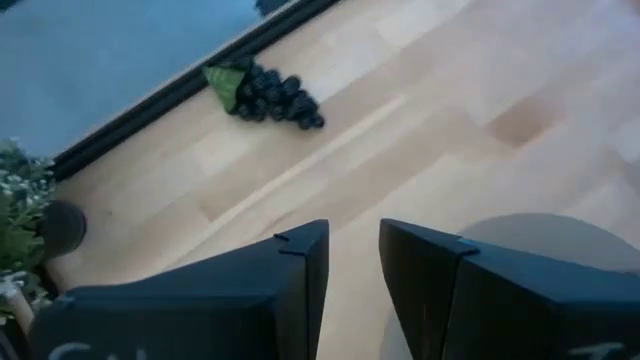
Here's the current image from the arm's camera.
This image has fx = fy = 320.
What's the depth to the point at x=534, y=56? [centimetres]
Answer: The depth is 41.9 centimetres.
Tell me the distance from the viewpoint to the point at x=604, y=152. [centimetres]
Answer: Roughly 40.5 centimetres.
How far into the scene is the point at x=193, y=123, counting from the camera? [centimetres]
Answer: Depth: 40.4 centimetres.
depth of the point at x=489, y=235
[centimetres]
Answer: Roughly 39.2 centimetres from the viewpoint.
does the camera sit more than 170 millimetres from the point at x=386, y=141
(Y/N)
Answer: Y
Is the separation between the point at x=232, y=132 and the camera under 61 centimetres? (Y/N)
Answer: Y
